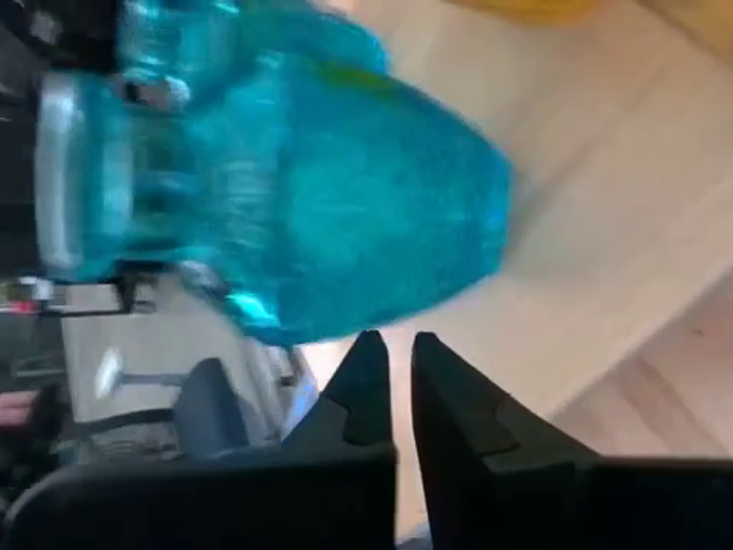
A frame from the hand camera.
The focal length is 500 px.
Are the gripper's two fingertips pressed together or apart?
They are slightly apart, with a narrow gap between the tips.

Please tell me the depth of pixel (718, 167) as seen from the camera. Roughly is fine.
12cm

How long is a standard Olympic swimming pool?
An Olympic swimming pool is 50 metres long.

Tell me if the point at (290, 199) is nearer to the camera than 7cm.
no

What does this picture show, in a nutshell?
It is a tilted, blurry close-up of teal glass-like vessels on a light wooden surface, with a dark gripper in front of them.

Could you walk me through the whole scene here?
A gripper's two dark fingers reach in from the bottom edge toward a pale wooden surface, where shiny teal glass-like vessels stand. Part of something yellow shows at the top. The blurry background on the left has a dark chair and other room clutter.

